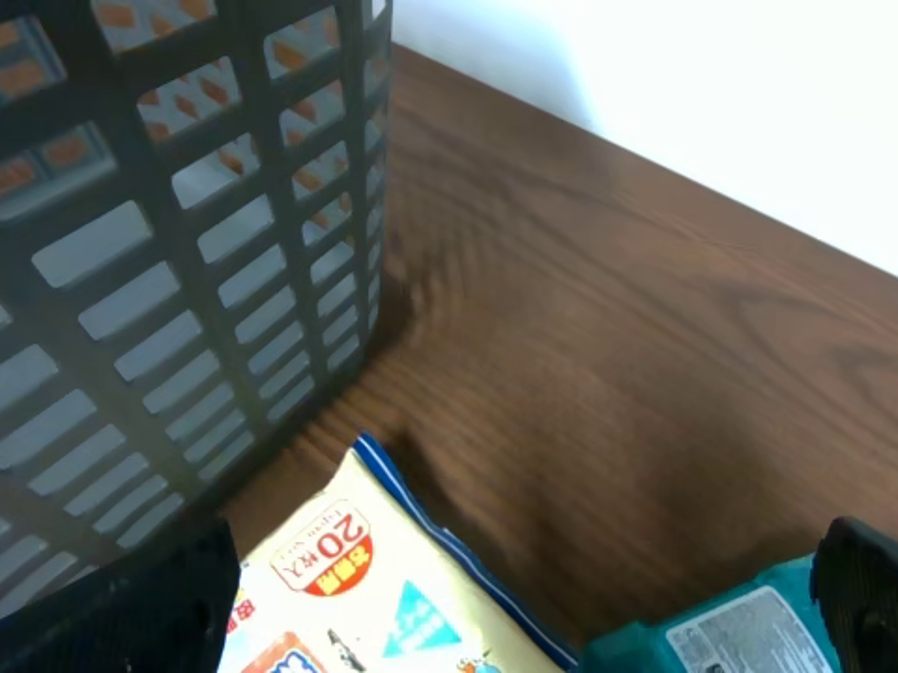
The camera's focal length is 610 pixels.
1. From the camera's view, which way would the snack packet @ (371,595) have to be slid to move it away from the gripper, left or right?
left
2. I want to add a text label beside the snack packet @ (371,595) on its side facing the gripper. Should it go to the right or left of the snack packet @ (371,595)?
right
